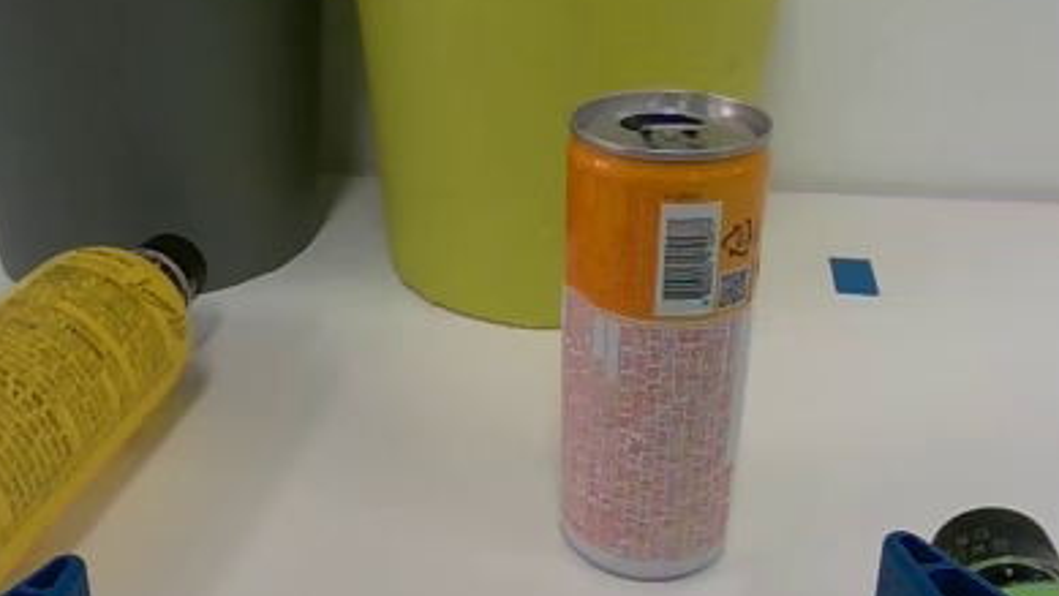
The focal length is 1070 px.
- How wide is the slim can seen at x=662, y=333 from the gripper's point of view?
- Just about 49 mm.
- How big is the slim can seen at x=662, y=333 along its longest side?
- Best guess, 139 mm.
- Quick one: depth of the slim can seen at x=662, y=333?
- I'd say 272 mm.
